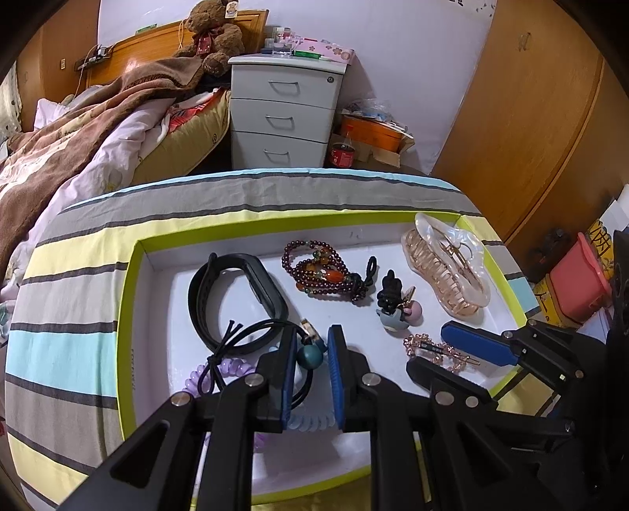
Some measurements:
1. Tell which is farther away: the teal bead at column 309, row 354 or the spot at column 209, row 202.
The spot at column 209, row 202
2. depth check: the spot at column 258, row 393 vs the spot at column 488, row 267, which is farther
The spot at column 488, row 267
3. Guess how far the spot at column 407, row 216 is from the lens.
~18.7 cm
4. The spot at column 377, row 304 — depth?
~16.4 cm
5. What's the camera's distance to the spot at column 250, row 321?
~14.2 cm
